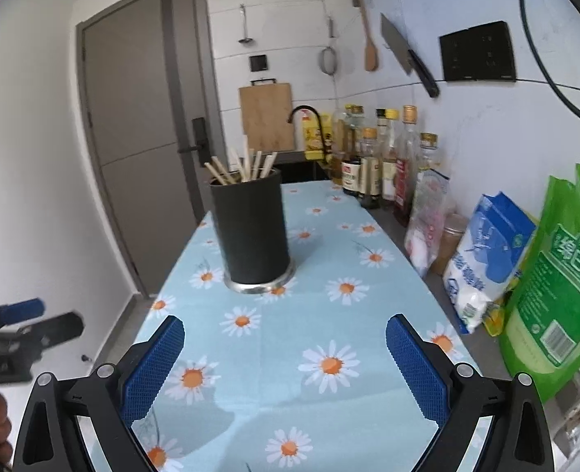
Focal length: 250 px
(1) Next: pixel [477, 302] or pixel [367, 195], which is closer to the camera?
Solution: pixel [477, 302]
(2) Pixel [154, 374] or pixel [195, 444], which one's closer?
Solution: pixel [154, 374]
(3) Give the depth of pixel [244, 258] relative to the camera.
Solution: around 352 millimeters
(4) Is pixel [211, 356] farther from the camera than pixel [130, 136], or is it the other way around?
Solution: pixel [130, 136]
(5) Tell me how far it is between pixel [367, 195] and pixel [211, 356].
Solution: around 504 millimeters
